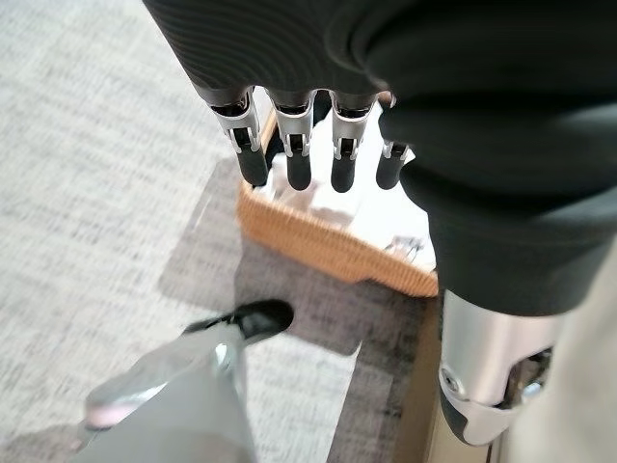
Prompt: How far away does point <42, 137> sit from the point where this was shot?
[1] 106.1 cm
[2] 37.5 cm
[3] 53.0 cm
[4] 75.0 cm
Response: 3

Prompt: does the camera sit more than 12 cm from point <573, 203>
[1] No
[2] Yes
Response: 1

Prompt: Which is closest to the camera between point <38, 131> and point <588, 440>?
[1] point <588, 440>
[2] point <38, 131>
Response: 1

Prompt: I'd like the distance from the camera to point <321, 436>.
[1] 110.4 cm
[2] 55.3 cm
Response: 2

Prompt: Camera-to-point <505, 441> range?
[1] 38.1 cm
[2] 21.6 cm
Response: 1

